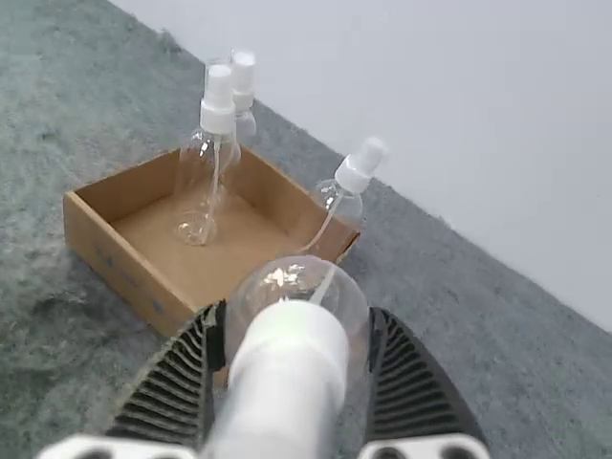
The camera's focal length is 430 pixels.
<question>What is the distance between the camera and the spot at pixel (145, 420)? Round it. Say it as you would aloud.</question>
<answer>three inches</answer>
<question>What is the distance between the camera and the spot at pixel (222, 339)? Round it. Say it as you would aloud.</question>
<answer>five inches</answer>
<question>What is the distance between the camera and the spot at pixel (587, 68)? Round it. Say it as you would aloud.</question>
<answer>fifteen inches</answer>
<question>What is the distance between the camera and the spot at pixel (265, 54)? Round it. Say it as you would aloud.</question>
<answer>twenty-two inches</answer>
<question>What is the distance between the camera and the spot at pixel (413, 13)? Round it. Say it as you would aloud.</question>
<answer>eighteen inches</answer>
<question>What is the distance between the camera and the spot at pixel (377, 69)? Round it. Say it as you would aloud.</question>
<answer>twenty inches</answer>
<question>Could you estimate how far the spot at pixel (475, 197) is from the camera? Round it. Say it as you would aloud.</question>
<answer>twenty inches</answer>
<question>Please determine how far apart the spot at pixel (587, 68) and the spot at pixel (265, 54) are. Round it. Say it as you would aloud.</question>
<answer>fourteen inches</answer>
